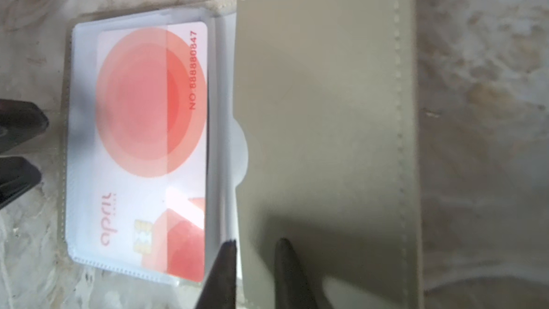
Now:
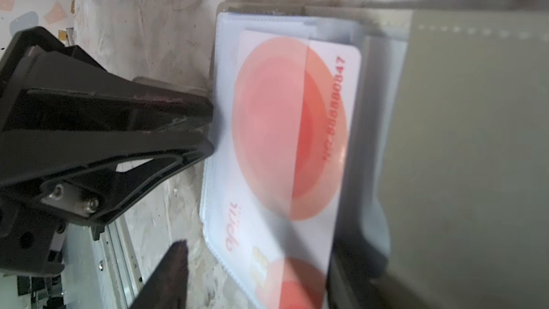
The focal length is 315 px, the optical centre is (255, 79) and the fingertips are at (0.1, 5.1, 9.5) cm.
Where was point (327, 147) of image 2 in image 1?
[192, 98]
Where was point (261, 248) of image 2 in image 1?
[143, 217]
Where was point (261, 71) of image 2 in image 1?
[125, 61]
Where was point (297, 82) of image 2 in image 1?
[161, 59]
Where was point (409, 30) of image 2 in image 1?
[236, 4]
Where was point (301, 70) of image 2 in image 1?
[162, 49]
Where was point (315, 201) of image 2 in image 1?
[188, 145]
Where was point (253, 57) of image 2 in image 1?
[115, 52]
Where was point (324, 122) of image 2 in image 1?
[187, 81]
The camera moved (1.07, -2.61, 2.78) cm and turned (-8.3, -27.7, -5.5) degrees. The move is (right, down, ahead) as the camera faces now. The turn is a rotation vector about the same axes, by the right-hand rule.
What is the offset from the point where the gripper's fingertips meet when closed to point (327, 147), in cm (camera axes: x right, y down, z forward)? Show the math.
Same point in image 1: (192, 98)
Lens distortion: small
Corrected for the turn = (192, 98) rotated by (8.3, 27.7, 5.5) degrees = (348, 53)
Parallax in y = 53 - 147 = -94 px
Pixels from centre = 53 - 79 = -26 px
Depth = (focal length × move down - pixels from centre × move ahead) / parallax = (315 × (-2.61) - (-26) × 2.78) / (-94) = (-822.15 - (-72.28)) / (-94) = -749.87 / (-94) = 8.0 cm
Right of the camera = (x - centre x) × depth / focal length = (327 - 255) × 8.0 / 315 = 1.8 cm
Down from the camera = (y - centre y) × depth / focal length = (147 - 79) × 8.0 / 315 = 1.7 cm
Offset = (right, down, depth) - fingertips = (1.8, 1.7, 8.0) - (0.1, 5.1, 9.5) = (1.7, -3.4, -1.5) cm
Would closing now pinch that exact spot? no
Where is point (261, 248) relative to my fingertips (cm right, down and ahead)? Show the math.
Same point in image 1: (143, 217)
Lens distortion: small
Corrected for the turn = (143, 217) rotated by (8.3, 27.7, 5.5) degrees = (292, 156)
Parallax in y = 156 - 248 = -92 px
Pixels from centre = 156 - 79 = 77 px
Depth = (focal length × move down - pixels from centre × move ahead) / parallax = (315 × (-2.61) - 77 × 2.78) / (-92) = (-822.15 - 214.06) / (-92) = -1036.21 / (-92) = 11.3 cm
Right of the camera ≈ 0.2 cm
Down from the camera ≈ 5.7 cm
Offset = (right, down, depth) - fingertips = (0.2, 5.7, 11.3) - (0.1, 5.1, 9.5) = (0.1, 0.6, 1.8) cm
Would closing now pinch that exact spot? maybe
